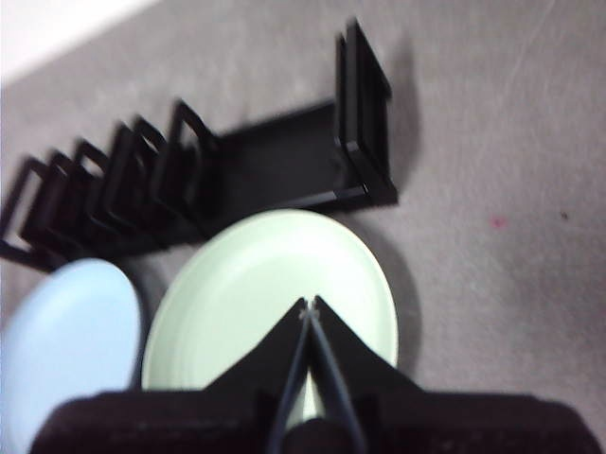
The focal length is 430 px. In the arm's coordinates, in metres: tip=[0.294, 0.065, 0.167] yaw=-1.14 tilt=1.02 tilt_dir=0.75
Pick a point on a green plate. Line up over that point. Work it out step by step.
Green plate: pixel (256, 285)
Where the gripper would land: (426, 399)
Error right in the picture ~ -0.126 m
Error up in the picture ~ 0.097 m
Picture right, in the arm's axes = (cos(yaw), sin(yaw)) = (cos(-1.14), sin(-1.14)) = (0.418, -0.909)
Picture up, in the arm's axes = (-sin(yaw), cos(yaw)) = (0.909, 0.418)
Move = error right * picture right + error up * picture up = -0.126 * (0.418, -0.909) + 0.097 * (0.909, 0.418) = (0.036, 0.155) m
Target = tip + move = (0.294, 0.065) + (0.036, 0.155) = (0.330, 0.220) m
Length of the move = sqrt(0.036**2 + 0.155**2) = 0.159 m
Lined up to begin with (within 0.02 m)? 0.159 >= 0.02, so no
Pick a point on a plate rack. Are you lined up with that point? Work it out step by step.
Plate rack: pixel (238, 175)
Where the gripper would land: (426, 399)
Error right in the picture ~ -0.149 m
Error up in the picture ~ 0.212 m
Picture right, in the arm's axes = (cos(yaw), sin(yaw)) = (cos(-1.14), sin(-1.14)) = (0.418, -0.909)
Picture up, in the arm's axes = (-sin(yaw), cos(yaw)) = (0.909, 0.418)
Move = error right * picture right + error up * picture up = -0.149 * (0.418, -0.909) + 0.212 * (0.909, 0.418) = (0.130, 0.224) m
Target = tip + move = (0.294, 0.065) + (0.130, 0.224) = (0.424, 0.289) m
Length of the move = sqrt(0.130**2 + 0.224**2) = 0.259 m
Lined up (within 0.02 m)? 0.259 >= 0.02, so no
